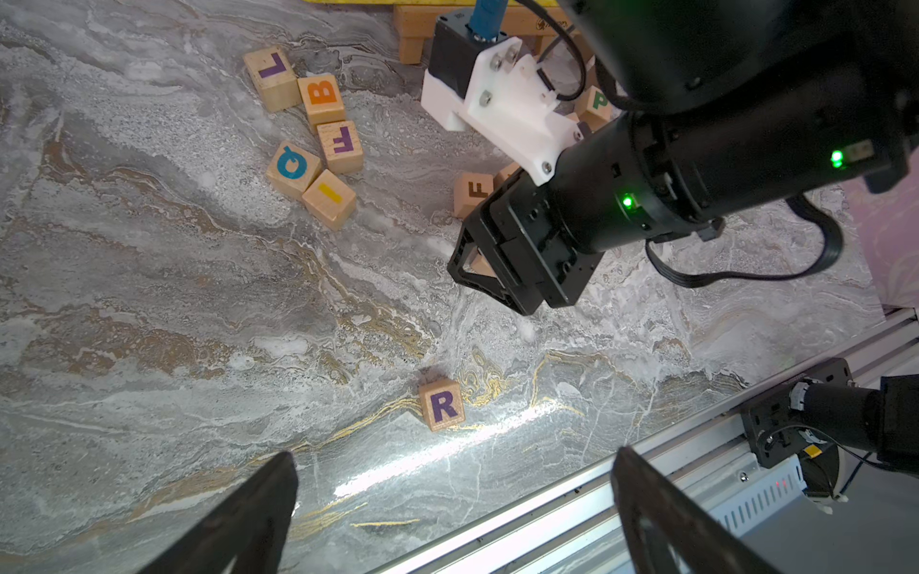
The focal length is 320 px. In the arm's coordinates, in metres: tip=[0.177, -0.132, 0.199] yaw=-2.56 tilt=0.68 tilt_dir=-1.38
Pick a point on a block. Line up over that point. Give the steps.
Block: pixel (273, 74)
Spot straight below the gripper: (391, 380)
Error right in the image ≈ -0.100 m
Error up in the image ≈ 0.224 m
Image right, in the arm's axes = (cos(yaw), sin(yaw)) = (cos(-2.56), sin(-2.56)) = (-0.836, -0.549)
Image up, in the arm's axes = (-sin(yaw), cos(yaw)) = (0.549, -0.836)
Move = error right * image right + error up * image up = -0.100 * (-0.836, -0.549) + 0.224 * (0.549, -0.836) = (0.207, -0.132) m
New position = tip + move = (0.177, -0.132) + (0.207, -0.132) = (0.384, -0.264) m
Length of the move = sqrt(0.207^2 + (-0.132)^2) = 0.246 m
Already lined up (within 0.02 m)? 0.246 >= 0.02, so no
